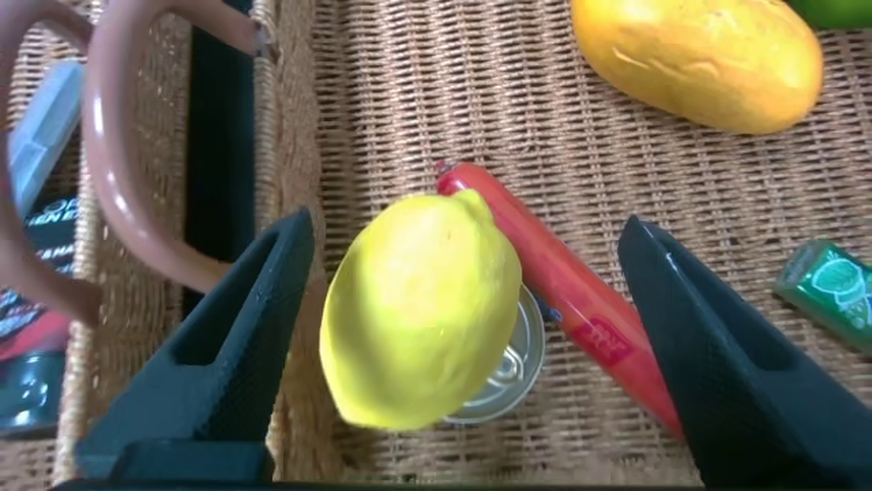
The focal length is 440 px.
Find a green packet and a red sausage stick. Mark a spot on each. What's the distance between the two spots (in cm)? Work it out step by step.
Green packet: at (831, 289), depth ~ 19.3 cm
Red sausage stick: at (579, 307), depth ~ 19.4 cm
Offset in the image plane ~ 11.2 cm
Depth offset = 19.4 - 19.3 = 0.1 cm
Straight-line distance = sqrt(offset in the image plane**2 + depth offset**2) = sqrt(11.2**2 + 0.1**2) = 11.2 cm
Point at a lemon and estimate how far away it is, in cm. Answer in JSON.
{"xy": [420, 311], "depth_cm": 11.4}
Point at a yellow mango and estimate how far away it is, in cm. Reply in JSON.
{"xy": [702, 55], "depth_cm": 19.1}
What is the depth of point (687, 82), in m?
0.20
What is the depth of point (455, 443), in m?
0.21
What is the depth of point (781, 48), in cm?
18.5
